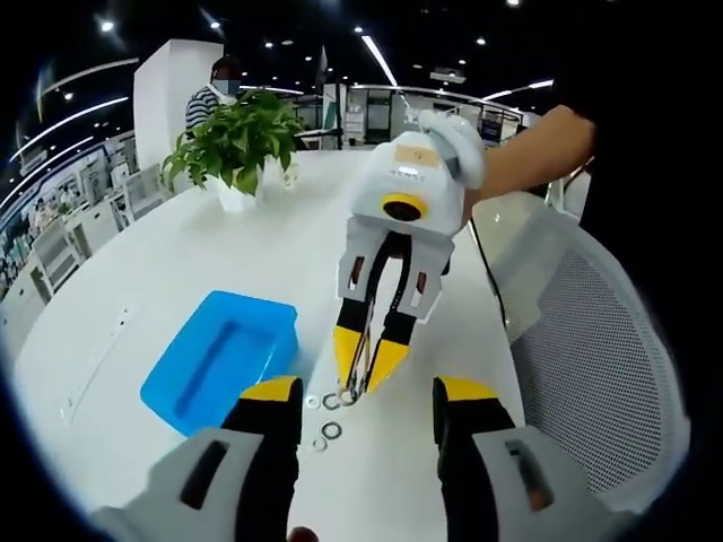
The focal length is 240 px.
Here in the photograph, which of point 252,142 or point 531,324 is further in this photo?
point 252,142

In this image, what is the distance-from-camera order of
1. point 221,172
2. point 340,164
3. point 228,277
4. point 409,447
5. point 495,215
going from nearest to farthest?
point 409,447
point 228,277
point 221,172
point 340,164
point 495,215

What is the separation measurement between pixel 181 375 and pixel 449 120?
334 millimetres

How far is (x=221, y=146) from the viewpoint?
0.431 metres

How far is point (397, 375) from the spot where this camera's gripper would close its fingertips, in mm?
134

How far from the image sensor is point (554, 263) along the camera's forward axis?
0.270 meters

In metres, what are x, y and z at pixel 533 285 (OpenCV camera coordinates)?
(0.255, 0.020, 0.299)

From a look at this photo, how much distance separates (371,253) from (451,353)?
165 millimetres

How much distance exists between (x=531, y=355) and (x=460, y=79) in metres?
6.069

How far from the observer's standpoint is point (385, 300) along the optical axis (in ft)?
1.085

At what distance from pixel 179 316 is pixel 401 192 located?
1.167ft

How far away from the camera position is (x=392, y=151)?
124 millimetres

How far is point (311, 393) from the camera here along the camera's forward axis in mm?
214

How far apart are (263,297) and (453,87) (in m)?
6.333

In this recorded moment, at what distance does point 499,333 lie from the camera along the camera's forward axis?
28.0 cm

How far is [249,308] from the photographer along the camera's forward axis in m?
0.253

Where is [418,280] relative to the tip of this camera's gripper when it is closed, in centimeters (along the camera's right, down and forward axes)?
(3.5, -5.2, 5.8)

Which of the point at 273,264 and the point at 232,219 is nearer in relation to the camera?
the point at 273,264

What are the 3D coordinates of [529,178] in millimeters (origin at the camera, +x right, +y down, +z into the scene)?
(189, -108, 214)

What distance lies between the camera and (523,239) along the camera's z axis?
332 mm

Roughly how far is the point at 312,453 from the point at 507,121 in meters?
6.404

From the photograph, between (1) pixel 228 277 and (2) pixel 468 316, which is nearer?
(2) pixel 468 316

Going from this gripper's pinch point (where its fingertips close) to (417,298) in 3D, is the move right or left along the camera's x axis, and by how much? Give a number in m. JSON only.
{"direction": "right", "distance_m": 0.034}

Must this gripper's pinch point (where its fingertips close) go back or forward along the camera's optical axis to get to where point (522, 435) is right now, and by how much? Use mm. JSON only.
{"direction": "back", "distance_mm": 64}

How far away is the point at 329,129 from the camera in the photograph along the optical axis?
1666mm

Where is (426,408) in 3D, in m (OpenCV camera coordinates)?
(0.059, 0.135, 0.203)

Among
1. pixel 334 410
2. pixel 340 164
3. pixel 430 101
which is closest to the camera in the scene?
pixel 334 410
